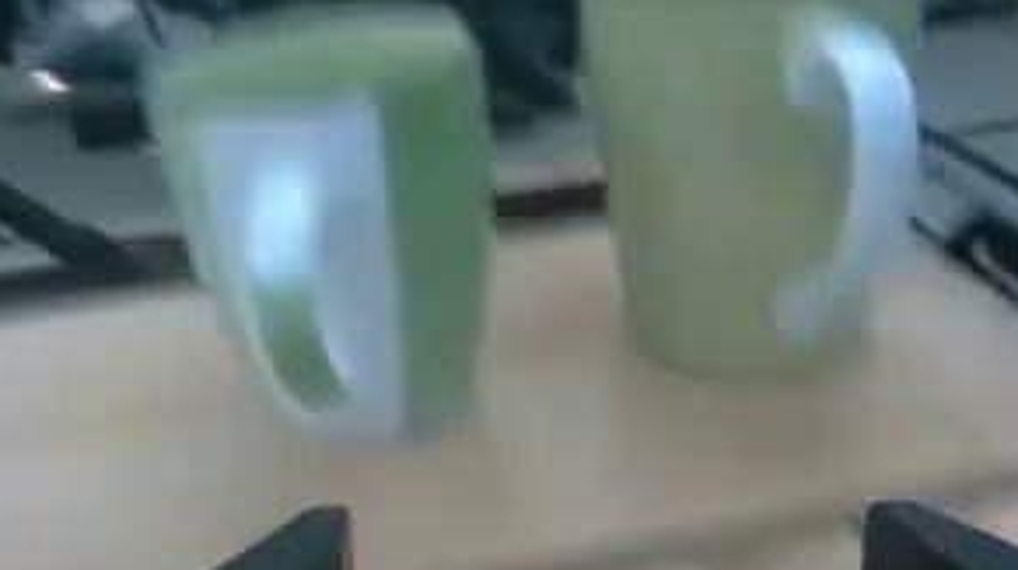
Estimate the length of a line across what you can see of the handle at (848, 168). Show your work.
Real size ~ 7.5 cm
Opposite edges: (842, 311), (855, 18)
Size in pixels = sqrt((855 - 842)**2 + (311 - 18)**2) = 293 px
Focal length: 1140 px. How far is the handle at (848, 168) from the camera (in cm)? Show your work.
Depth = focal length * real size / size in pixels = 1140 * 7.5 / 293 = 29.2 cm
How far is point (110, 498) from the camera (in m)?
0.314
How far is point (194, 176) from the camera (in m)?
0.273
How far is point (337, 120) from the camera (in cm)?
26.1
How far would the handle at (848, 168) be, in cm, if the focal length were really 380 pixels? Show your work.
Depth = focal length * real size / size in pixels = 380 * 7.5 / 293 = 9.7 cm
